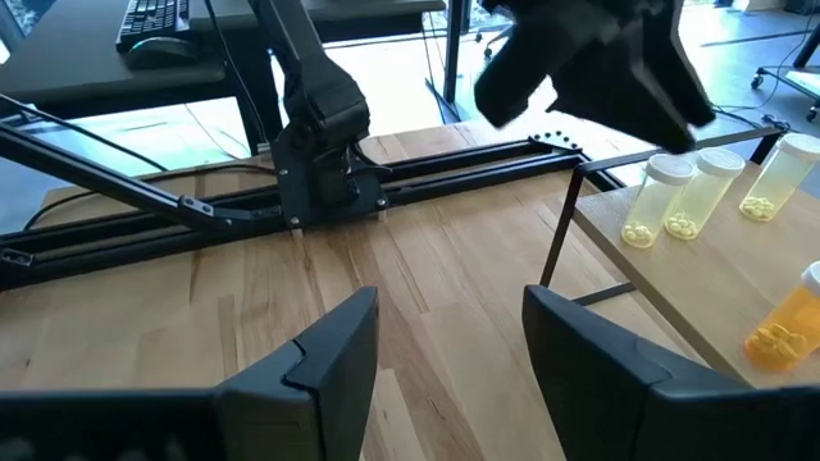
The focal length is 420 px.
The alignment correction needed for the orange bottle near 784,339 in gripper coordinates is 17.9cm to the right and 7.2cm down.
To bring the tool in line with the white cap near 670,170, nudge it right.
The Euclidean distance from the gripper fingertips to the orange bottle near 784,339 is 21.0cm.
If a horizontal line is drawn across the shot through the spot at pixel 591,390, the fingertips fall above it.
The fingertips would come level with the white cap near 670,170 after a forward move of 16.2cm.
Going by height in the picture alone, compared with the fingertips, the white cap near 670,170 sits higher.
